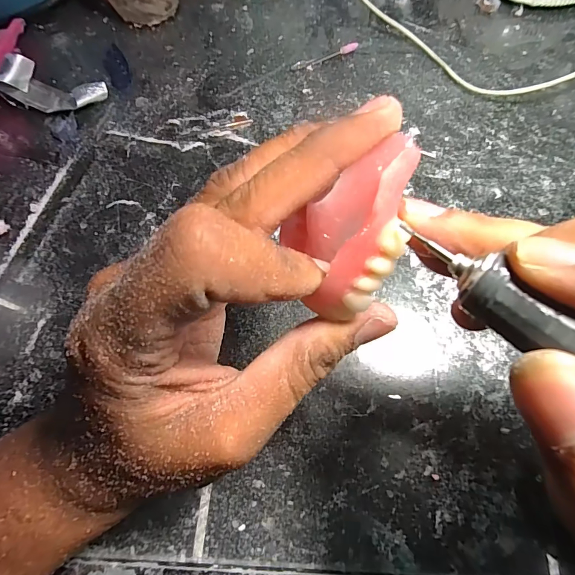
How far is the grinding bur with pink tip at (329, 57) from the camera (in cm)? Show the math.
Opposite edges: (291, 70), (358, 45)
Actual span ≈ 6.2 cm
Apparent span = √((358 − 291)² + (70 − 45)²) = 72 px
Focal length ≈ 380 px
Depth = focal length × actual span / apparent span = 380 × 6.2 / 72 = 32.7 cm
